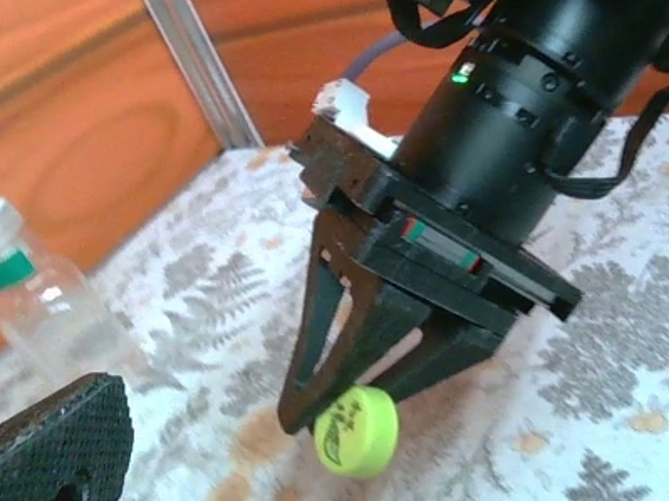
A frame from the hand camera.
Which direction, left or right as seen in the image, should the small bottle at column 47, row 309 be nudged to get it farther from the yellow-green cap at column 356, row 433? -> left
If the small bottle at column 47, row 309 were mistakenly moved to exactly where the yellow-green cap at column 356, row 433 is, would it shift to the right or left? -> right
